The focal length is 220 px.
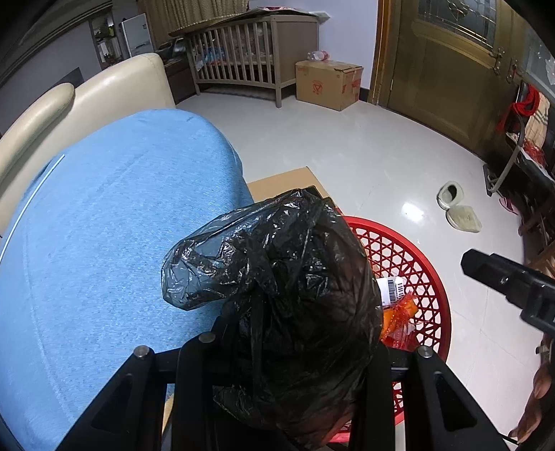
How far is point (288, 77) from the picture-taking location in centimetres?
157.7

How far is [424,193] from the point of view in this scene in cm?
104.4

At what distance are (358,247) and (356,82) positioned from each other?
6.962ft

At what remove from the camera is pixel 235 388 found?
66 millimetres

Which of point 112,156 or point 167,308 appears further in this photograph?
point 112,156

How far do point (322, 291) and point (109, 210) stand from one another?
0.957 feet

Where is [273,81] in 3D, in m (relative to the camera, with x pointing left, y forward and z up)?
(0.035, 1.560, 1.217)

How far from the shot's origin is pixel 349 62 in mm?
1578

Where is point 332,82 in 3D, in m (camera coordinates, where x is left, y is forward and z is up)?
(-0.434, 1.463, 1.166)

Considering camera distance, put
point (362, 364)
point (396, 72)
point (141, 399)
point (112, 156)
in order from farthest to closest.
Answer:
point (396, 72)
point (112, 156)
point (362, 364)
point (141, 399)

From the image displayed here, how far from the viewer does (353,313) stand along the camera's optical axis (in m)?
0.07

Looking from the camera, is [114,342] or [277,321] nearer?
[277,321]

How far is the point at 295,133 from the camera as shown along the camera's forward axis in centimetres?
142.7

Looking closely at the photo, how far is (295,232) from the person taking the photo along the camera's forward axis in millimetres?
90

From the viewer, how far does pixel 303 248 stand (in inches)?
3.37

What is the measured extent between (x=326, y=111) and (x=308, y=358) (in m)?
1.91

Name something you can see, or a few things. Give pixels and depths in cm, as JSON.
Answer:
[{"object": "bag", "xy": [281, 288], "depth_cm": 8.0}, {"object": "basket", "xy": [420, 281], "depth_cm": 22.2}]

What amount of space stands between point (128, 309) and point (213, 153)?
0.21 m
